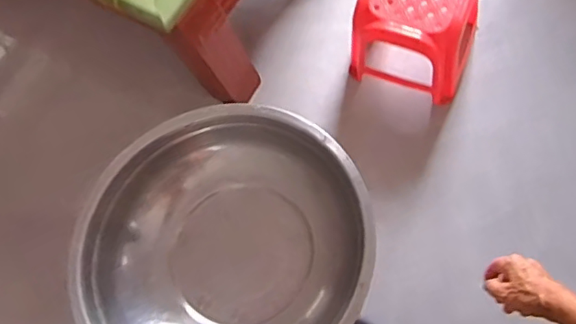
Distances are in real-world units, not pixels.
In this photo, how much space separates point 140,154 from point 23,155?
1236mm

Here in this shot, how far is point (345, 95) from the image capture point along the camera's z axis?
1357mm

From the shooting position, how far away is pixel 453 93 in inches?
51.67

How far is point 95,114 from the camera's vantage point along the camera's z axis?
66.89 inches

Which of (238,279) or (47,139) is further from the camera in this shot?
(47,139)

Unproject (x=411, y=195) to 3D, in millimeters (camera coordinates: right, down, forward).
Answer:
(310, 85, 1312)

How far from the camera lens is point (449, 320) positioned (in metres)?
1.28

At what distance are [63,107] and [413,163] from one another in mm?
1054

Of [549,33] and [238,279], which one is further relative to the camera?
[549,33]

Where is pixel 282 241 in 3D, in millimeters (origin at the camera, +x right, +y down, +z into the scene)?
(0, 80, 564)

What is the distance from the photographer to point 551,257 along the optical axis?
4.009ft

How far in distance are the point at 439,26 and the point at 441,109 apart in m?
0.26

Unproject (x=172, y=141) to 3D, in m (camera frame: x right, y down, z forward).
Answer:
(-0.104, -0.021, 0.550)

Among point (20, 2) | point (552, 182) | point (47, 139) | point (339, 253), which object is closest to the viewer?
point (339, 253)

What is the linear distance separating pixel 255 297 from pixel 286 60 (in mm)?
979

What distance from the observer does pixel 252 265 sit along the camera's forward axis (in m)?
0.56

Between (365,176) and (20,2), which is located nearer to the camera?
(365,176)

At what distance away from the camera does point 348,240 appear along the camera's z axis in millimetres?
528

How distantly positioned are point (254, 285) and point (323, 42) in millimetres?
979

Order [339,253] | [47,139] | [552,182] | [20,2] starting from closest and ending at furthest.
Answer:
[339,253], [552,182], [47,139], [20,2]

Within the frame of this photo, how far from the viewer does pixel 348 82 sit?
4.506 feet

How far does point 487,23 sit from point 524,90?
0.667 ft

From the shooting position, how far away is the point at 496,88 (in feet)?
4.35
